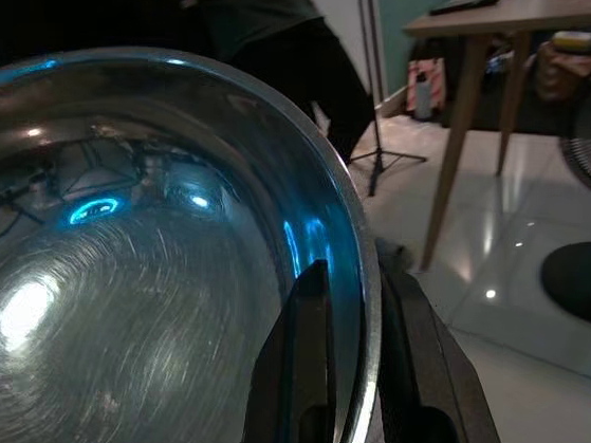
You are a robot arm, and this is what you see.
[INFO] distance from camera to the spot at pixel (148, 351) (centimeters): 12.4
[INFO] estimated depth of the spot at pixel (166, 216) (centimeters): 14.3
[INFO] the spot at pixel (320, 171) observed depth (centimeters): 10.6
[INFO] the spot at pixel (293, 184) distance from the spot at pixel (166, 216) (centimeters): 4.8
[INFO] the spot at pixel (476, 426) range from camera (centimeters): 6.6
